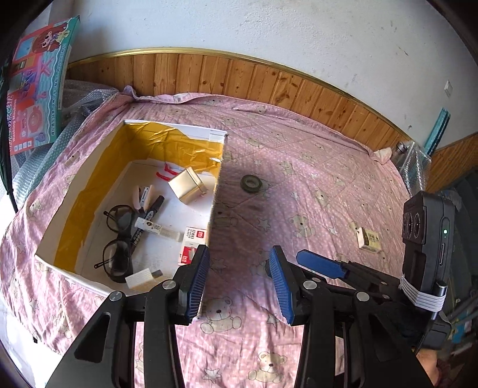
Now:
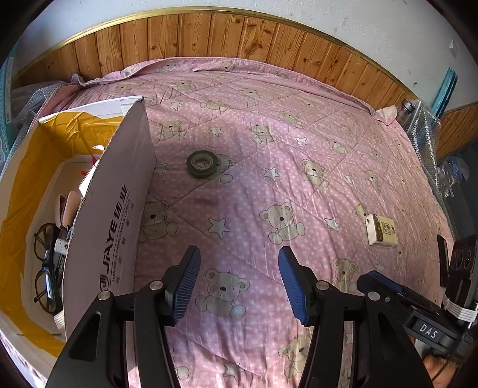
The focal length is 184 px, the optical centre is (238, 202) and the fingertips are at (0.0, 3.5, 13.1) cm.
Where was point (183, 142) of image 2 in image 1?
[236, 167]
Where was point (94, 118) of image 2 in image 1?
[183, 135]
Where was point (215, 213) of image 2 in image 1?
[261, 216]
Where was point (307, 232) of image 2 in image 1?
[317, 233]
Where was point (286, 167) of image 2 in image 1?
[303, 192]
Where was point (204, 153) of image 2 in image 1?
[252, 176]
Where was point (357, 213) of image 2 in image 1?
[350, 227]
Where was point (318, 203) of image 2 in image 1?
[324, 217]
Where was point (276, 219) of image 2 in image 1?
[298, 223]
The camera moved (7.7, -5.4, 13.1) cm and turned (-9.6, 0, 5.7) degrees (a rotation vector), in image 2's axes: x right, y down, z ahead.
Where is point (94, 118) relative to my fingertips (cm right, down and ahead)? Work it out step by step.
Same point in image 1: (183, 135)
Lens distortion: too large to triangulate
Depth by eye ≈ 17.5 cm
Right of the camera ≈ -20.0 cm
Down from the camera ≈ -11.7 cm
Offset = (right, down, depth) − fingertips = (-20.0, -11.7, 17.5) − (0.0, 3.5, 13.1) = (-20.0, -15.2, 4.4) cm
Would the fingertips close on that exact spot? no
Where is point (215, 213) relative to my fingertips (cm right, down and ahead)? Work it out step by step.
Same point in image 1: (261, 216)
Lens distortion: small
With the camera's turn undone = (261, 216) rotated by (9.6, 0, -5.7) degrees = (261, 183)
Disparity in x = 261 − 215 = 46 px
Pixels from centre = 261 − 238 = 23 px
Depth = (focal length × move right − pixels from centre × move ahead) ÷ disparity = (184 × 7.7 − 23 × 13.1) ÷ 46 = (1416.8 − 301.3) ÷ 46 = 1115.5 ÷ 46 = 24.2 cm
Right of the camera = (x − centre x) × depth ÷ focal length = (215 − 238) × 24.2 ÷ 184 = -3.0 cm
Down from the camera = (y − centre y) × depth ÷ focal length = (213 − 202) × 24.2 ÷ 184 = 1.4 cm
Offset = (right, down, depth) − fingertips = (-3.0, 1.4, 24.2) − (0.0, 3.5, 13.1) = (-3.0, -2.1, 11.1) cm
Would the fingertips close on that exact spot? no
